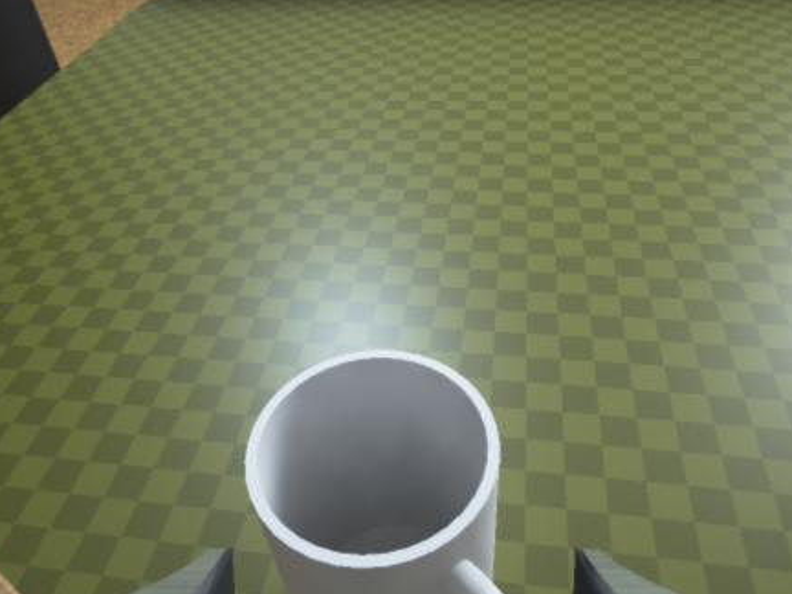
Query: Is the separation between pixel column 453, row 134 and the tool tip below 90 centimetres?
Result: Yes
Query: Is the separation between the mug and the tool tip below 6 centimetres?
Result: No
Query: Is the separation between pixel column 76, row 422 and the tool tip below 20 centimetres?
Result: No
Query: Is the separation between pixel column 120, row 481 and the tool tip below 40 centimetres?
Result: Yes
